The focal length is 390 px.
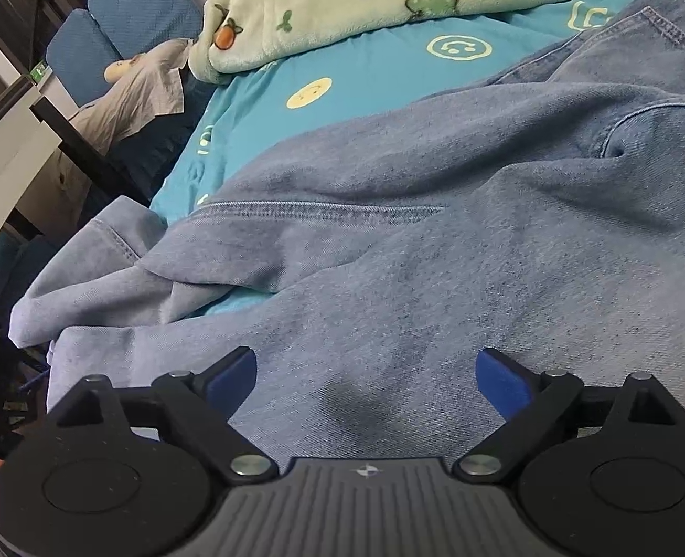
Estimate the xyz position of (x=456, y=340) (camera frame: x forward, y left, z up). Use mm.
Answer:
(158, -47, -26)

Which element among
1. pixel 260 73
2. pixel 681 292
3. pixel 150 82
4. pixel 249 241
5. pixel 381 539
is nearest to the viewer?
pixel 381 539

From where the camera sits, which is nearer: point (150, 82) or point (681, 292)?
point (681, 292)

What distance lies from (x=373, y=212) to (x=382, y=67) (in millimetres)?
272

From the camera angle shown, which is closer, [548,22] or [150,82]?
[548,22]

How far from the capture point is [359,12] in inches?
17.86

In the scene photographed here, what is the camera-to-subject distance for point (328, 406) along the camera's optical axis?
0.174 metres

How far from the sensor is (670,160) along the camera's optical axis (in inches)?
4.45

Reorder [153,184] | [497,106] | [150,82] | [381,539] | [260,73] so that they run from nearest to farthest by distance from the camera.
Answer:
[381,539]
[497,106]
[260,73]
[150,82]
[153,184]

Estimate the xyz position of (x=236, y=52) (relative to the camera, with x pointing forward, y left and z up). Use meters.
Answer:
(0.584, 0.191, 0.389)

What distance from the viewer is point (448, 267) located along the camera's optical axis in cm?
17.5

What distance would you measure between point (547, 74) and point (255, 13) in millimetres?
538

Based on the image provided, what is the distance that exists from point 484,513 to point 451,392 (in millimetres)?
108

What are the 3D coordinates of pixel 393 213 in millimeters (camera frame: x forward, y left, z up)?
(206, -27, 35)

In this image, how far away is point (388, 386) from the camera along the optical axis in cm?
16.5

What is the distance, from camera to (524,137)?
0.156 meters

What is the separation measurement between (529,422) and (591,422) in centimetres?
2.5

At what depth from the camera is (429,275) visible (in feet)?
0.585

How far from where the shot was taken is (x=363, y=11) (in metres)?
0.450

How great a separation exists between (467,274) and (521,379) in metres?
0.079

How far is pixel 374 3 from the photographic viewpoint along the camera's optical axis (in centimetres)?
43.8

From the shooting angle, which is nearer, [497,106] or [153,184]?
[497,106]

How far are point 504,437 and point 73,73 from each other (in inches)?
64.85
